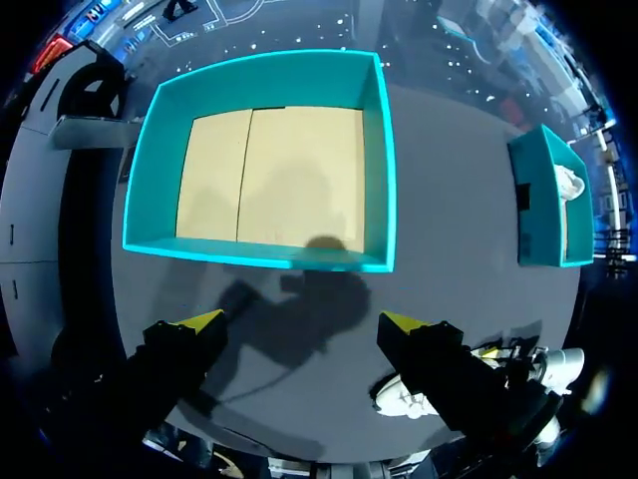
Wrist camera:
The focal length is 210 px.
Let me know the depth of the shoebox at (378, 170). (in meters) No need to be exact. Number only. 0.24
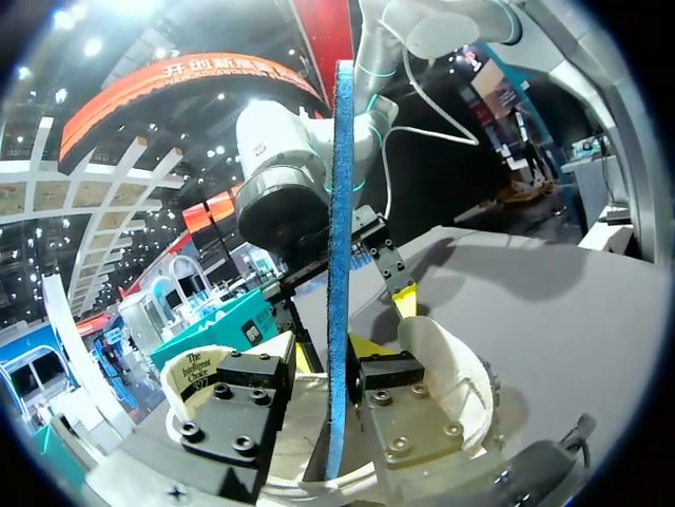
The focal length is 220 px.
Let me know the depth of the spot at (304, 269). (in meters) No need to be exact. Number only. 0.21
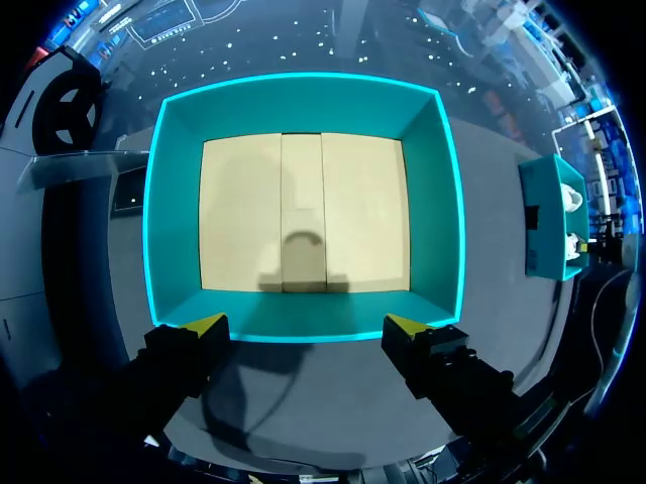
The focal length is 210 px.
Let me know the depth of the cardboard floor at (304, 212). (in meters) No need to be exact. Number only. 0.33
